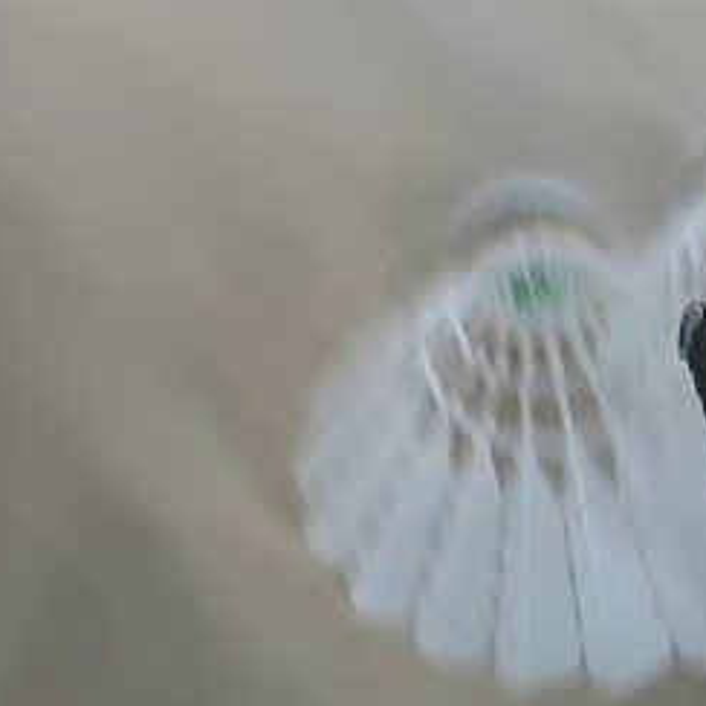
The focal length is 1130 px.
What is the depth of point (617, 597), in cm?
17.0
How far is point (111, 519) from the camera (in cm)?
15.0
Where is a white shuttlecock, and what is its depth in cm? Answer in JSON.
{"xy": [513, 484], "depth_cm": 17.8}
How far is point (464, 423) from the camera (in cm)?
18.3
